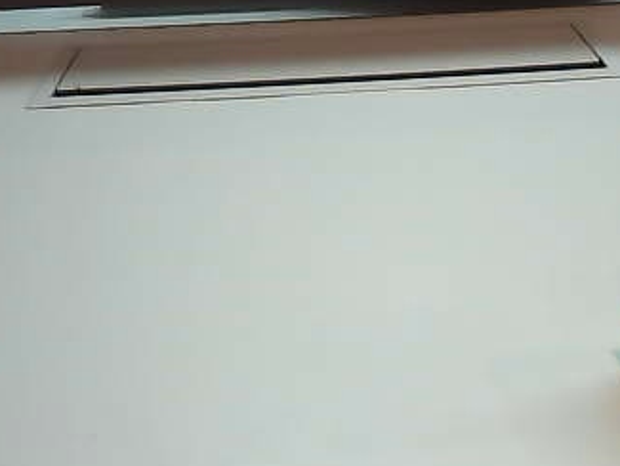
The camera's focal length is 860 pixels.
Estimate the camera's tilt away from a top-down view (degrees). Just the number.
59

